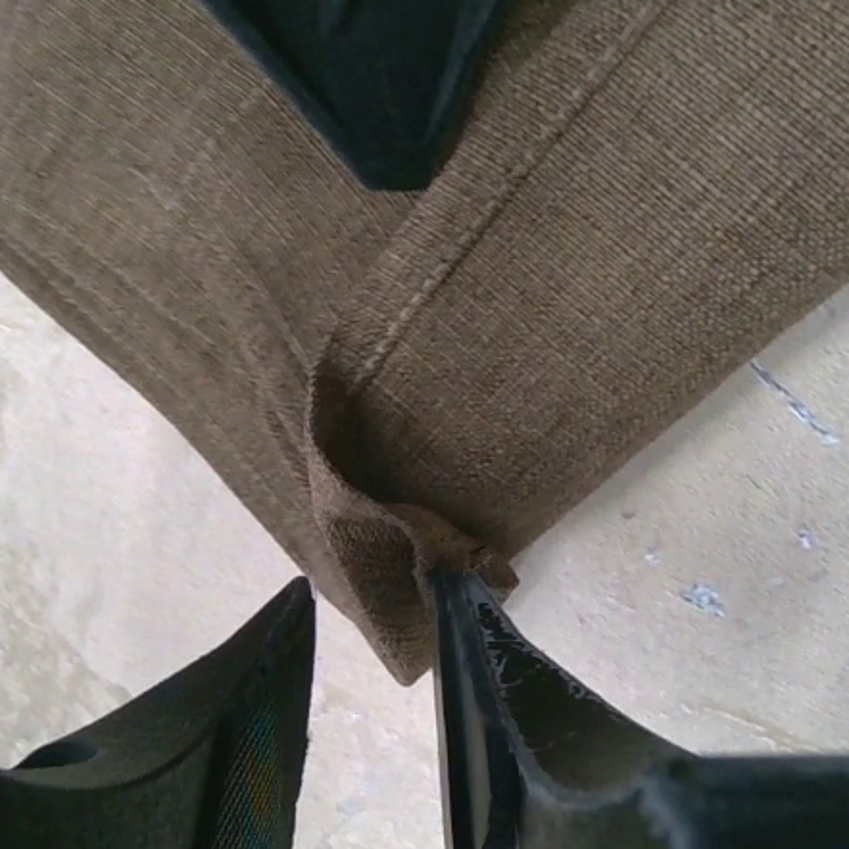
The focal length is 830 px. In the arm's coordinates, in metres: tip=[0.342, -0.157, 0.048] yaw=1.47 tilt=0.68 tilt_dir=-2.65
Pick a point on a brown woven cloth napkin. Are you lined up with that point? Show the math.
Brown woven cloth napkin: at (413, 356)
Going straight down, the gripper lands at: (400, 576)
Offset right in the picture: about 0.000 m
Offset up in the picture: about 0.040 m
Picture right, in the arm's axes = (cos(yaw), sin(yaw)) = (cos(1.47), sin(1.47)) = (0.101, 0.995)
Picture up, in the arm's axes = (-sin(yaw), cos(yaw)) = (-0.995, 0.101)
Move = offset right * picture right + offset up * picture up = 0.000 * (0.101, 0.995) + 0.040 * (-0.995, 0.101) = (-0.040, 0.004) m
Goal = tip + move = (0.342, -0.157) + (-0.040, 0.004) = (0.302, -0.153) m
Distance to move = sqrt((-0.040)^2 + 0.004^2) = 0.040 m
Lined up (within 0.02 m)? 0.040 >= 0.02, so no
